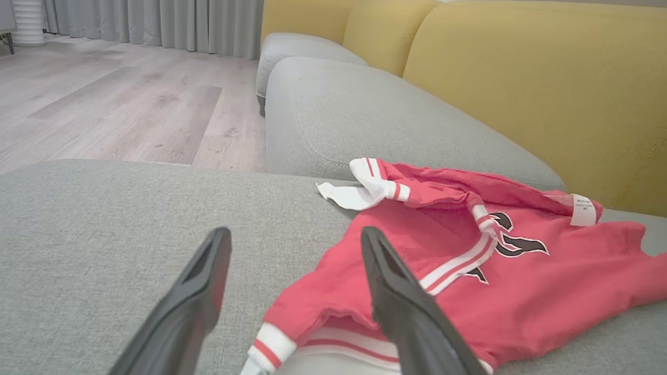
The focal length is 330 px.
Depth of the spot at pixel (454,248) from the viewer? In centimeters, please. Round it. About 27 centimeters.
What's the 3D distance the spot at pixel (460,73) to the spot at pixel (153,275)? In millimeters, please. Somewhere around 1199 millimeters.
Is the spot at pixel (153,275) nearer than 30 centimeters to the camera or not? Yep
